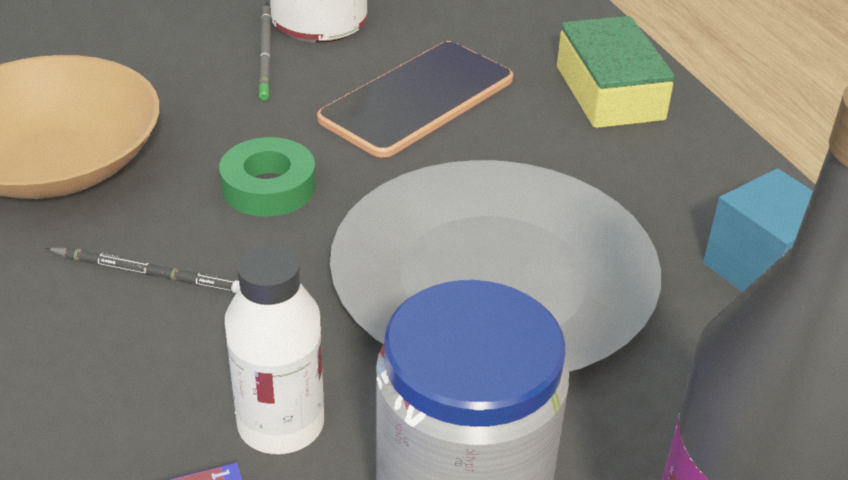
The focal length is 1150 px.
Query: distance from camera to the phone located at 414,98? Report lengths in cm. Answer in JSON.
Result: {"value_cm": 86.7}
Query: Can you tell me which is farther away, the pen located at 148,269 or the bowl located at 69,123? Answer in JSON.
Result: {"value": "bowl"}
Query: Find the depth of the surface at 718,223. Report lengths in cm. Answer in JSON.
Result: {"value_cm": 71.9}
